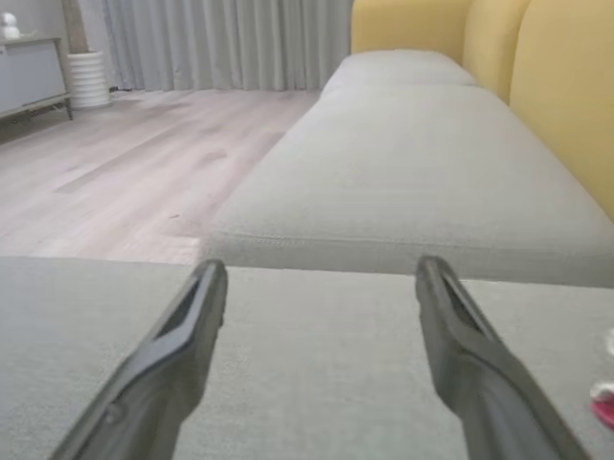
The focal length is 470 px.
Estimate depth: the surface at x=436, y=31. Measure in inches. 101.5 inches
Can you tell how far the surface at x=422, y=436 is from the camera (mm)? 251 millimetres
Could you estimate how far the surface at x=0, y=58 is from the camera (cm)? 238.5 centimetres
